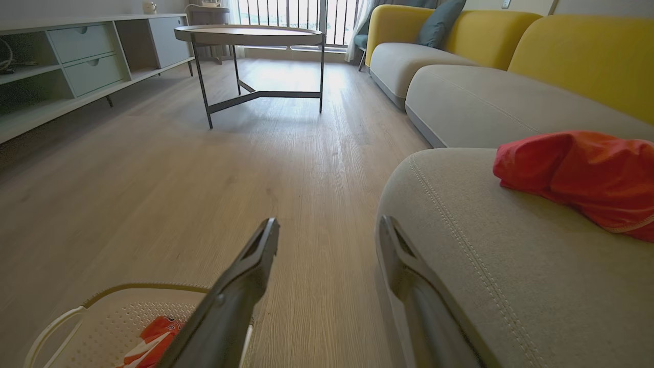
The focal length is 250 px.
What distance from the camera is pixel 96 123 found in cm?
142.3

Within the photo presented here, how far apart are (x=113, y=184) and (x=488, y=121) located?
1.360 m

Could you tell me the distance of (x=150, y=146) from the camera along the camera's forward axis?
121.4 cm

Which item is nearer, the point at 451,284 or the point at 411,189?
the point at 451,284

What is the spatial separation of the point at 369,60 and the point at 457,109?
79.56 inches

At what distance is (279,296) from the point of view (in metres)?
0.601

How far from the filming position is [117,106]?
167.0 cm

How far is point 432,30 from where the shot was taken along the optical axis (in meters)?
2.234

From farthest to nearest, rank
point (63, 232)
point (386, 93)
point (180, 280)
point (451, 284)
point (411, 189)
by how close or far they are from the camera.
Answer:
point (386, 93), point (63, 232), point (180, 280), point (411, 189), point (451, 284)

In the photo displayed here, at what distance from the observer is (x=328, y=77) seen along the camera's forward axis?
8.533ft

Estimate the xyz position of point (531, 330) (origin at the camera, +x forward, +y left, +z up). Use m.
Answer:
(0.207, -0.174, -0.124)

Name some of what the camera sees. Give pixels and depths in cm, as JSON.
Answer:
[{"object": "bunched red garment", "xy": [587, 179], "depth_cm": 27.7}]

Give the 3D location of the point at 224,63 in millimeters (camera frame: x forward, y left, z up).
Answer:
(3016, 1206, 1435)

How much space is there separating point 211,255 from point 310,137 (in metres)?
0.826

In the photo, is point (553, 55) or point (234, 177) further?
point (553, 55)

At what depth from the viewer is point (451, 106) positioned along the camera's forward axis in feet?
3.444

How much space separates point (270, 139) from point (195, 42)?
54.7cm

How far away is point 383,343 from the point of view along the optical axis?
1.705 ft
